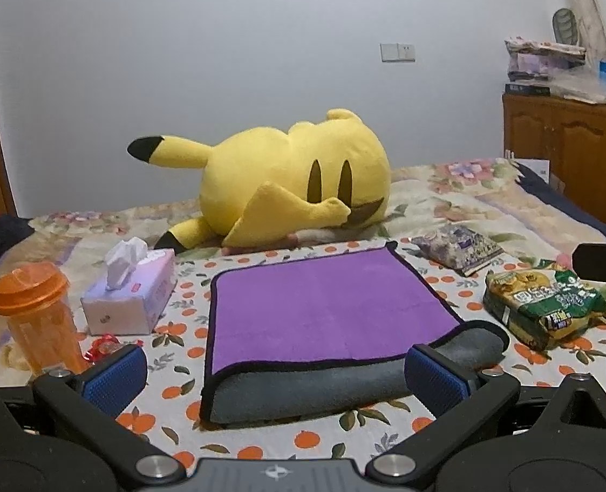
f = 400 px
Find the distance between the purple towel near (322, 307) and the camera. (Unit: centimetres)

50.4 centimetres

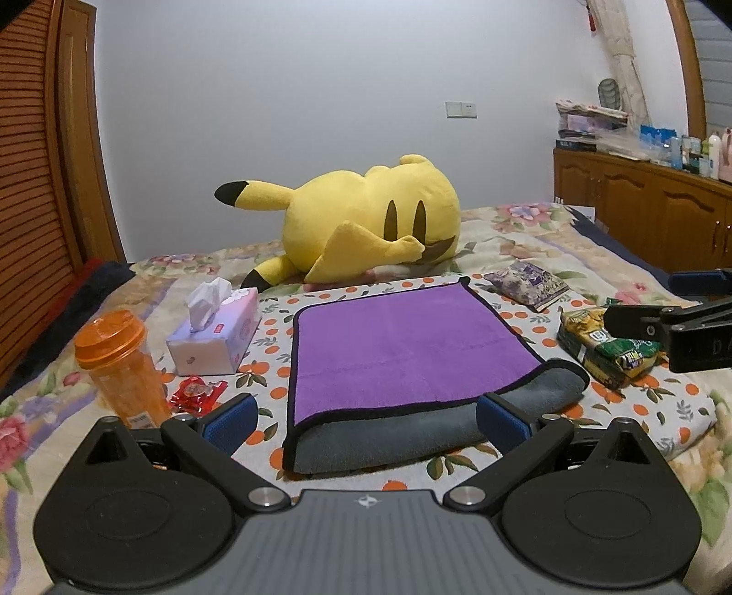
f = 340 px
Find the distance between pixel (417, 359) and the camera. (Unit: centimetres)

40.4 centimetres

